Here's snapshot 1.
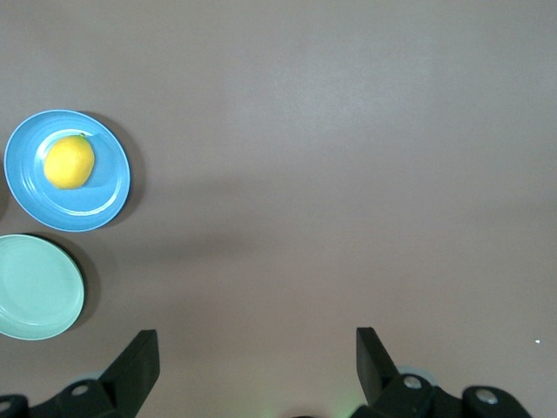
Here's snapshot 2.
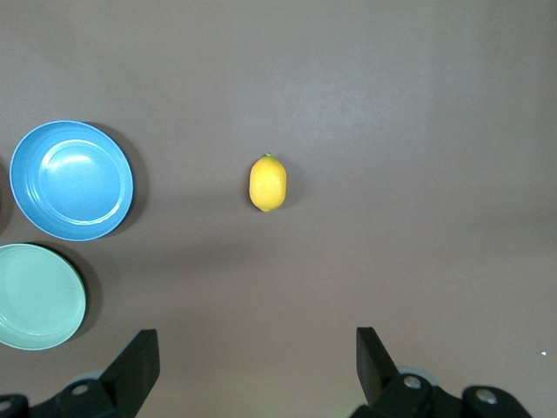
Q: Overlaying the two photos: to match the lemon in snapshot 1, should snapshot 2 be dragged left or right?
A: left
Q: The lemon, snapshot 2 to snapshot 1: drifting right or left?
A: left
